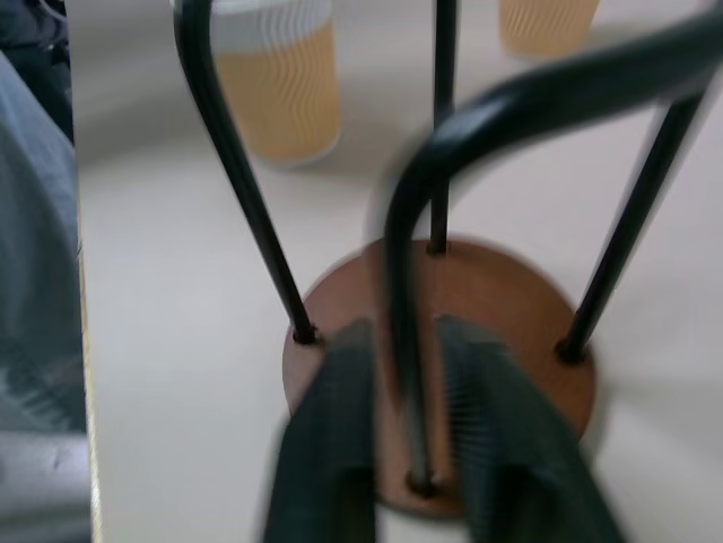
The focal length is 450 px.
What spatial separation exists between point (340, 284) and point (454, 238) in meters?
0.05

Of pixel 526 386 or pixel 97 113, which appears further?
pixel 97 113

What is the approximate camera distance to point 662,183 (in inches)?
3.57

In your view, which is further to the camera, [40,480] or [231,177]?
[40,480]

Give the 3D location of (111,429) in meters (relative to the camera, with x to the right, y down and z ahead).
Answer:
(-0.088, 0.056, 0.158)

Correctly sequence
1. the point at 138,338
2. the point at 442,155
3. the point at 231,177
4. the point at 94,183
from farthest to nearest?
1. the point at 94,183
2. the point at 138,338
3. the point at 231,177
4. the point at 442,155

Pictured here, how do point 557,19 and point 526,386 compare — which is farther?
point 557,19

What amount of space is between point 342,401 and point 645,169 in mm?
77

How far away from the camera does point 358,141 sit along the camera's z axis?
0.25 m

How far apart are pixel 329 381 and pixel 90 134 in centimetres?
29.2

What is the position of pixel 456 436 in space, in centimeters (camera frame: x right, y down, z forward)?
(1.8, 2.9, 7.9)

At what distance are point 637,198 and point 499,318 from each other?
7.0 cm

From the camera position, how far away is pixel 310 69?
0.676 ft

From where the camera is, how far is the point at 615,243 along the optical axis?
0.342 ft

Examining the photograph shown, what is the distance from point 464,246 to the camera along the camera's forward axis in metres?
0.18

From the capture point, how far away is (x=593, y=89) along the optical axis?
5.4cm

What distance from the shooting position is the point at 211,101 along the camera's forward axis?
9.1 centimetres

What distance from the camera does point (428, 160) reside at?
5.5 cm

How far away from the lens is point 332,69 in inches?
8.59

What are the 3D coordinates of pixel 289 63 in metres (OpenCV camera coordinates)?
(-0.030, -0.095, 0.201)

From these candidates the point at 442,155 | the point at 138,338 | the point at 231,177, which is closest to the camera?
the point at 442,155

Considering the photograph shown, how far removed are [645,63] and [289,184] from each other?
7.58 inches
